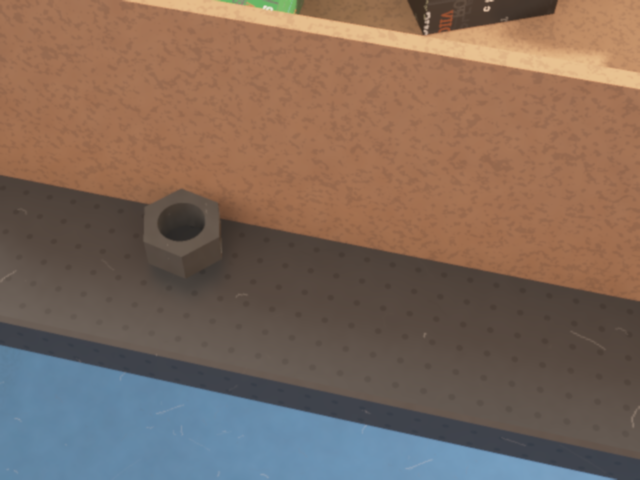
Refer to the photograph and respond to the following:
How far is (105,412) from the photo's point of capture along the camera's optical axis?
3.839ft

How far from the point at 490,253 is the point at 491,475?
0.80 metres

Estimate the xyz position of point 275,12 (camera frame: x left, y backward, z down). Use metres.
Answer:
(0.016, -0.323, -0.080)

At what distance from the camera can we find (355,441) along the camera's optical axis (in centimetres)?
115.4

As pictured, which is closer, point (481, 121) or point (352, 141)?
point (481, 121)

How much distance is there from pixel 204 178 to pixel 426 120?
0.356 feet

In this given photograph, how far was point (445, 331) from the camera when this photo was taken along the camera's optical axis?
387 mm

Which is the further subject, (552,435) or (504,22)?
(504,22)

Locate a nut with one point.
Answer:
[176,216]

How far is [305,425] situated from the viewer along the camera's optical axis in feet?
3.82

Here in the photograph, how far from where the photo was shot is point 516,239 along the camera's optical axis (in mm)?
383

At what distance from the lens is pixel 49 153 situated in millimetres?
409

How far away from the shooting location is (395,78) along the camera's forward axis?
0.33 metres

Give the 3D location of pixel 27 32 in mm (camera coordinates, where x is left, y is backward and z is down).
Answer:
(111, -350, -79)

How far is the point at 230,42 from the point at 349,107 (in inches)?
1.96

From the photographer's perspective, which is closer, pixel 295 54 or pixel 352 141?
pixel 295 54

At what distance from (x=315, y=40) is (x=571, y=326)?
0.548ft

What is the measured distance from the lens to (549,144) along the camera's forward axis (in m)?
0.33
